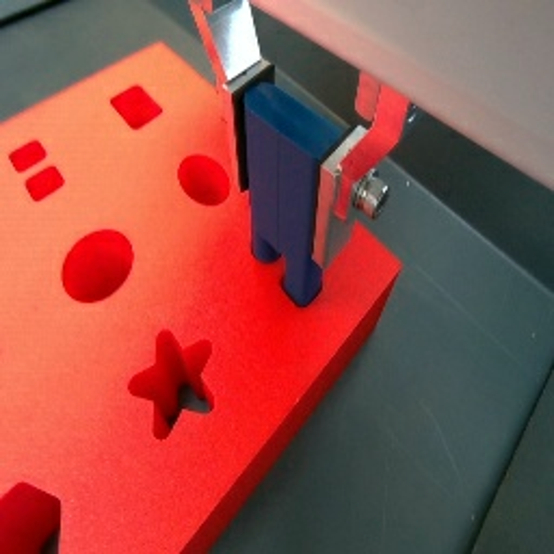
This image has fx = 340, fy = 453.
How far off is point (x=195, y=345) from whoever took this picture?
158 millimetres, roughly.
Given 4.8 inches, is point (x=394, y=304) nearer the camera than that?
Nope
